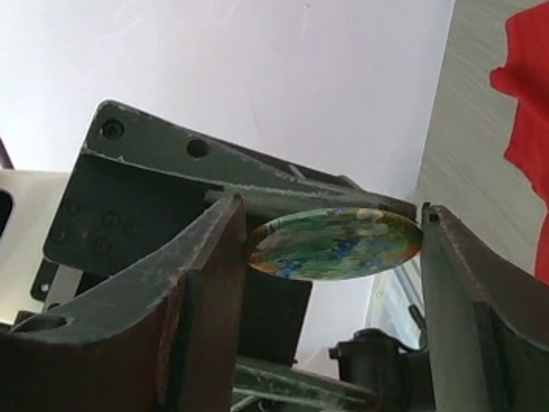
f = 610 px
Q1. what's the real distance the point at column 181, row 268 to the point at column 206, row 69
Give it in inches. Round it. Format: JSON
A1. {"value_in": 28}

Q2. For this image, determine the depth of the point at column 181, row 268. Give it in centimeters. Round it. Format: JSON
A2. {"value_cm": 10}

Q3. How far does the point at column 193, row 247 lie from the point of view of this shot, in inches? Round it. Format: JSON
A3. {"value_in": 4}

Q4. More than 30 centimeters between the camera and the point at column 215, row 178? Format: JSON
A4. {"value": false}

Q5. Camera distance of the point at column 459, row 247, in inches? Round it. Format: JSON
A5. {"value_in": 4}

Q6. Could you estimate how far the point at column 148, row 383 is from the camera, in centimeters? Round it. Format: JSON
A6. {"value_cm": 8}

